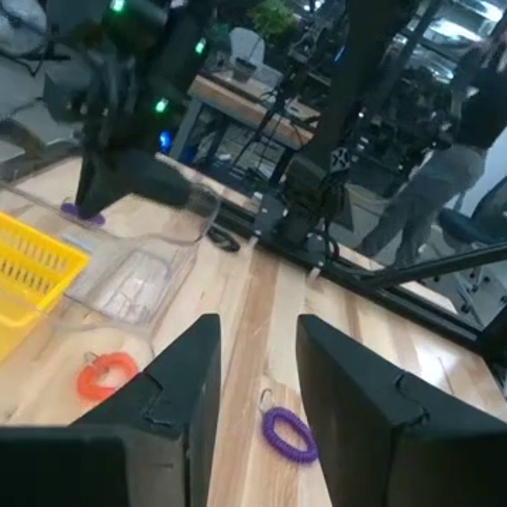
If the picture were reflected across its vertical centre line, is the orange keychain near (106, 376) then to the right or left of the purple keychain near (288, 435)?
right
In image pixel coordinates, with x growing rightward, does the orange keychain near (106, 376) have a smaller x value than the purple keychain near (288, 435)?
yes
